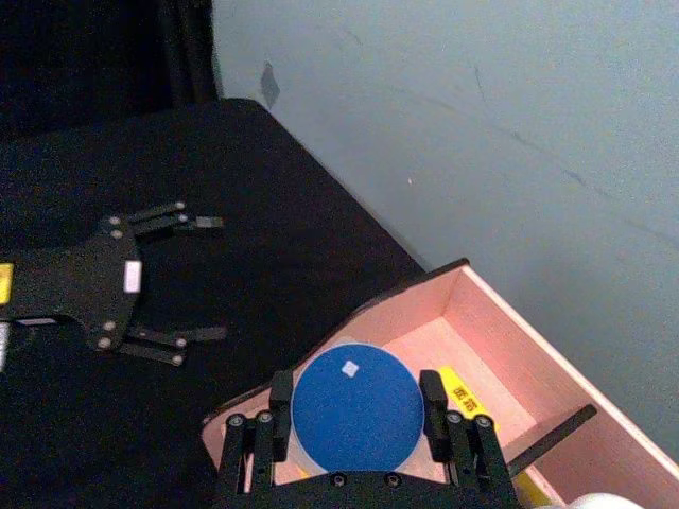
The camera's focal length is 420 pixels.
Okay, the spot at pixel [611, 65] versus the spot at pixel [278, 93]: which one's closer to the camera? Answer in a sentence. In this photo, of the spot at pixel [611, 65] and the spot at pixel [278, 93], the one closer to the camera is the spot at pixel [611, 65].
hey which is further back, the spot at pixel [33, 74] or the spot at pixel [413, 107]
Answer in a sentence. When the spot at pixel [33, 74] and the spot at pixel [413, 107] are compared by camera distance, the farther is the spot at pixel [33, 74].
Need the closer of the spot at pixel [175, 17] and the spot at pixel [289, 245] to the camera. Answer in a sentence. Depth-wise, of the spot at pixel [175, 17] and the spot at pixel [289, 245], the nearer is the spot at pixel [289, 245].
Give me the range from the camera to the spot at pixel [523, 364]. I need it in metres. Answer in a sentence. As far as I can tell, the spot at pixel [523, 364] is 0.249 m from the camera.
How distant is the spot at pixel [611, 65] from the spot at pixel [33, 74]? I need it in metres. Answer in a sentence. A straight line from the spot at pixel [33, 74] to the spot at pixel [611, 65] would be 0.819 m long.
